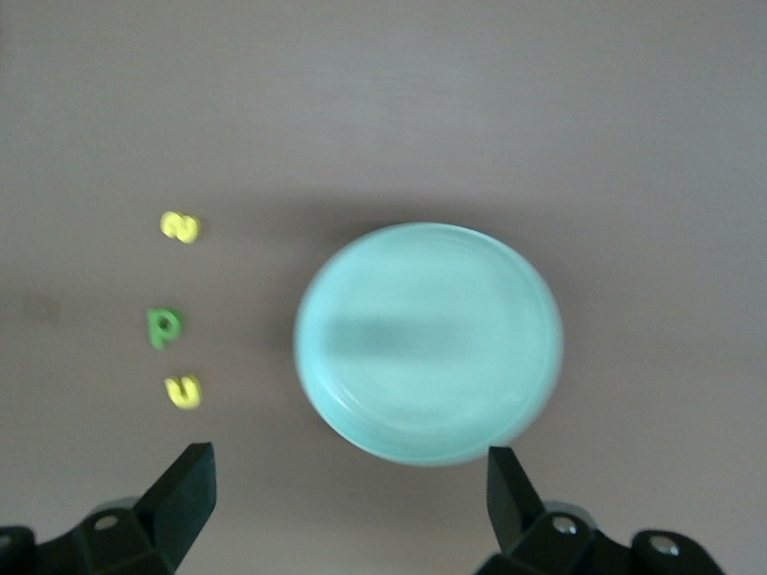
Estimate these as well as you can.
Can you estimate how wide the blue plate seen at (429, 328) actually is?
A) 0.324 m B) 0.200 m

B) 0.200 m

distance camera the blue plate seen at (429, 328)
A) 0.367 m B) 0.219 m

A) 0.367 m

